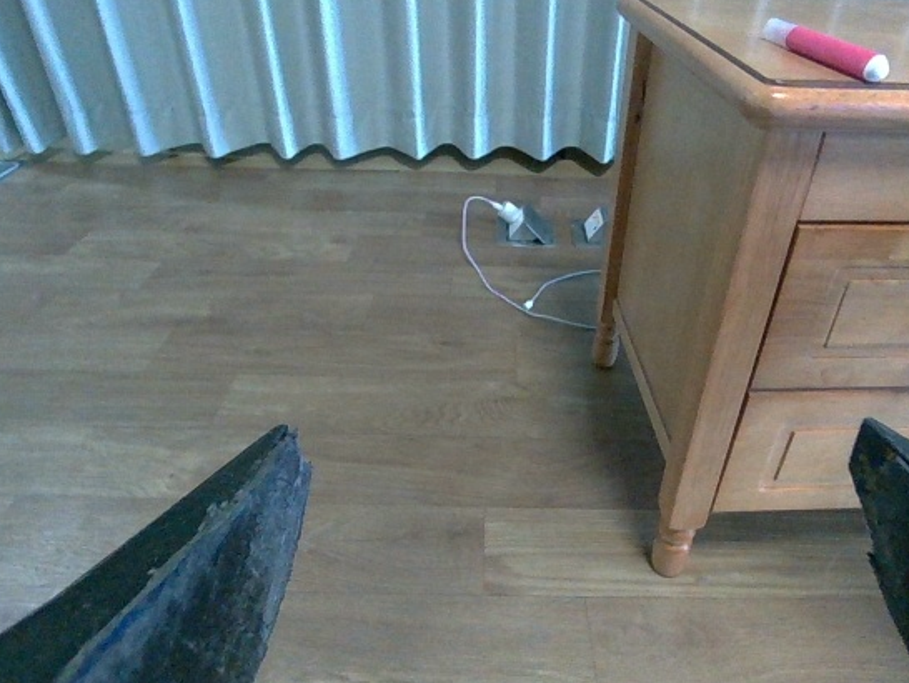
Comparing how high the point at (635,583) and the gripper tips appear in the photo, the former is lower.
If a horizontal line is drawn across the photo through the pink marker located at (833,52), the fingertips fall below it.
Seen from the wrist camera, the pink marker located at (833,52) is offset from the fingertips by 19.9 centimeters to the right.
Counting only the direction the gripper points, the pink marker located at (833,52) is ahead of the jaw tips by 36.9 centimeters.
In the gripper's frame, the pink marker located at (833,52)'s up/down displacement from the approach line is 0.4 centimeters up.
